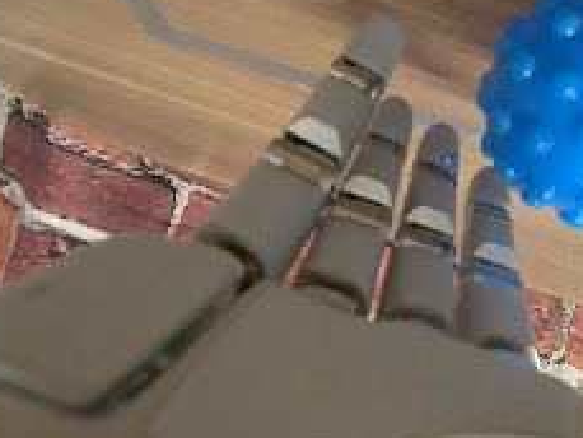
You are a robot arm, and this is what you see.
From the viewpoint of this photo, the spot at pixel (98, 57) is 38 cm away.
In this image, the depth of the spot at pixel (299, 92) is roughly 30 cm.
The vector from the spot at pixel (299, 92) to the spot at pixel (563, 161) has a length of 19 cm.
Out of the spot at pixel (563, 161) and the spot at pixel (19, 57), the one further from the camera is the spot at pixel (19, 57).
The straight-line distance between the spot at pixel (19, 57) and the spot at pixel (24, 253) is 18 cm.
